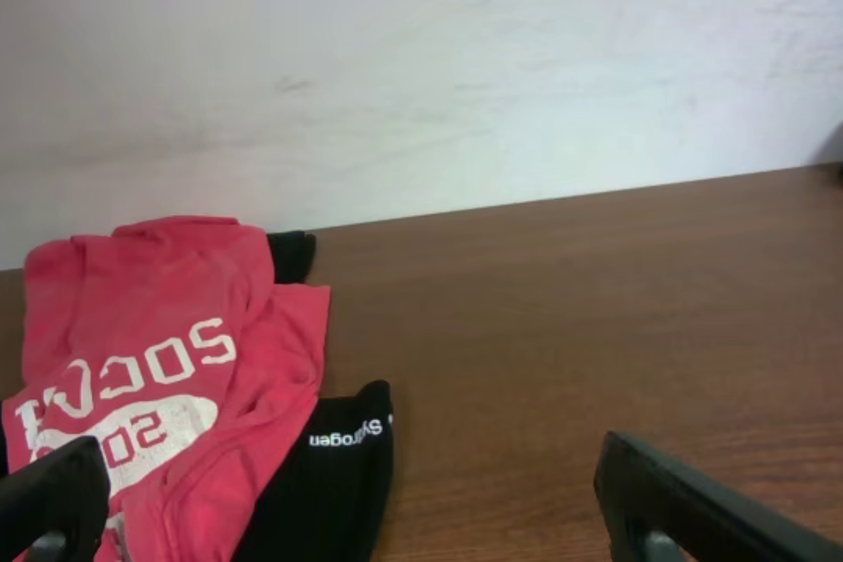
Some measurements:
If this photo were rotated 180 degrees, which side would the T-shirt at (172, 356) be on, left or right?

right

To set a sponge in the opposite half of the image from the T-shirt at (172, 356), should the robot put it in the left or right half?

right

